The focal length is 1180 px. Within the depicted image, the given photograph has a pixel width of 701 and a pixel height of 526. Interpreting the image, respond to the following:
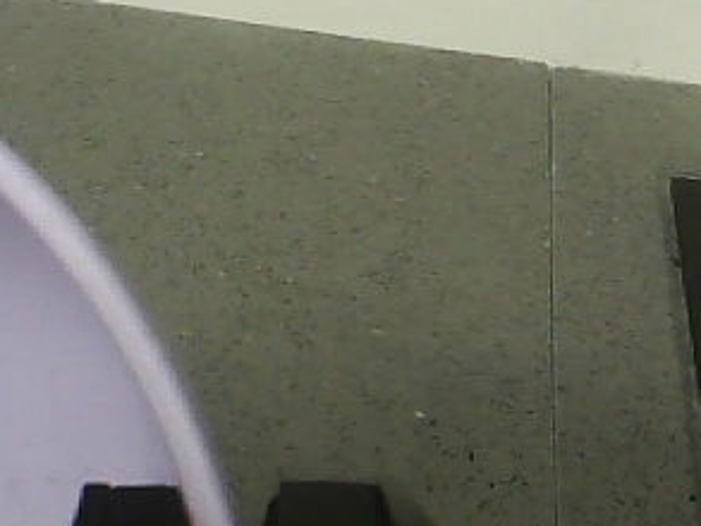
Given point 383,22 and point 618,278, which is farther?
point 383,22

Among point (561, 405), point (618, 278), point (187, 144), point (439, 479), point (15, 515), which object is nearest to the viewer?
point (15, 515)

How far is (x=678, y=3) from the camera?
0.677 m

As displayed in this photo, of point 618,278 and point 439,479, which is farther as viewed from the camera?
point 618,278

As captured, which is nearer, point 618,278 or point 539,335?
point 539,335

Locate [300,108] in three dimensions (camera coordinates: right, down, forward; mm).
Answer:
(-28, -86, 646)

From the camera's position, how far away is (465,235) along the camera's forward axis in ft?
1.890

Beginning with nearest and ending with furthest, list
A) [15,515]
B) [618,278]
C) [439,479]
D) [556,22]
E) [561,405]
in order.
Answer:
1. [15,515]
2. [439,479]
3. [561,405]
4. [618,278]
5. [556,22]

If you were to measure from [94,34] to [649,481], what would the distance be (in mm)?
409

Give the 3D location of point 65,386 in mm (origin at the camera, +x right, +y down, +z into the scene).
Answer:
(-34, 15, 138)

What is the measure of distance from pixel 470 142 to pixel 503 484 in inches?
9.08

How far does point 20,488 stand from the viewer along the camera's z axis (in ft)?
0.476

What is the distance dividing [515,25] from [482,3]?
24 millimetres

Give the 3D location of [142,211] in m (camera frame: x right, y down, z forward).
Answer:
(-0.102, -0.025, 0.564)

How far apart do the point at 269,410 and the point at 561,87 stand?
30.9 cm

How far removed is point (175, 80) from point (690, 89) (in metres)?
0.298

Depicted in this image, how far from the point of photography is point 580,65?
2.321 feet

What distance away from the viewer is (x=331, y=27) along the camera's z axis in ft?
2.329

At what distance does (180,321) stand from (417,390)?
107 millimetres

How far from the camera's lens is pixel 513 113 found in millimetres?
663

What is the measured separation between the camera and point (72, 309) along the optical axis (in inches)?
5.26

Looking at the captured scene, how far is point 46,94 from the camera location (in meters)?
0.632

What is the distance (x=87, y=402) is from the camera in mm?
137
